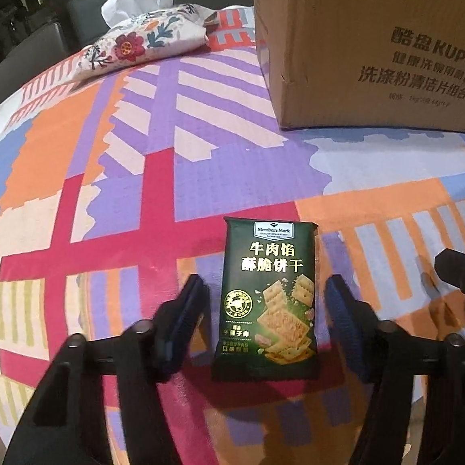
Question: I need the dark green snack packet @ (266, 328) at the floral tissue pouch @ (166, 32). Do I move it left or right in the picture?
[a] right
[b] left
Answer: [b] left

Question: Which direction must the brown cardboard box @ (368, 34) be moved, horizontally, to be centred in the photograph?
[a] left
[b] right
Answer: [a] left

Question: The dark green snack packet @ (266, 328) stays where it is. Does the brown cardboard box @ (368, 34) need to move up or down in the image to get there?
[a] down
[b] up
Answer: [a] down

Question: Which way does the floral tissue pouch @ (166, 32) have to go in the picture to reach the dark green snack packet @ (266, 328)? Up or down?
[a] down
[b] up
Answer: [a] down

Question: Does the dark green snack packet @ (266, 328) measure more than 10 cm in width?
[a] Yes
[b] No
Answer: [b] No

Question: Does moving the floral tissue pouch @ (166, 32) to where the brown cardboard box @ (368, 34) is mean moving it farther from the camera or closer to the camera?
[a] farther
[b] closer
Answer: [b] closer

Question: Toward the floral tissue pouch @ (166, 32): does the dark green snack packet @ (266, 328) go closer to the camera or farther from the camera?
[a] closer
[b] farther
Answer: [b] farther

